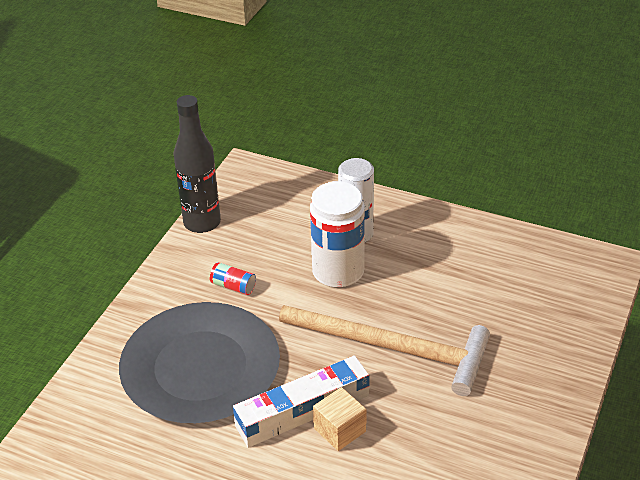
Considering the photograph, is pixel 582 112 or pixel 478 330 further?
pixel 582 112

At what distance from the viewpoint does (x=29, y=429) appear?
1.486 metres

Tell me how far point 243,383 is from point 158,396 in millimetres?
115

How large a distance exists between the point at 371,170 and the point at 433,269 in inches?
7.01

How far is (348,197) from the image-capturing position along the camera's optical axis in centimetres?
159.2

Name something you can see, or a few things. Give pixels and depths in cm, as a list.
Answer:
- hammer (401, 343): 155.4 cm
- box (297, 400): 145.5 cm

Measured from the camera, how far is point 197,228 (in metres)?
1.760

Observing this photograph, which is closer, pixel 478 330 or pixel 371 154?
pixel 478 330

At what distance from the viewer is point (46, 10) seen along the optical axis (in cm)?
358.0

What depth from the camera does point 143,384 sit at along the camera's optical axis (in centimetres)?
152.4

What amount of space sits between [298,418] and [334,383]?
65mm

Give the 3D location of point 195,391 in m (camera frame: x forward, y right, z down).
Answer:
(1.522, -0.169, 0.205)

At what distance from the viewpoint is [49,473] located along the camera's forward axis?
143.3cm

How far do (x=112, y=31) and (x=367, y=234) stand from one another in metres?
1.996

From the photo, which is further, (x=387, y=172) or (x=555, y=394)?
(x=387, y=172)

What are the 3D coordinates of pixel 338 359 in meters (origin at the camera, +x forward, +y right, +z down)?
(1.564, 0.026, 0.166)

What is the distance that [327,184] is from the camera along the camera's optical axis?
1614 millimetres

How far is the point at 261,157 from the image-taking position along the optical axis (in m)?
1.904
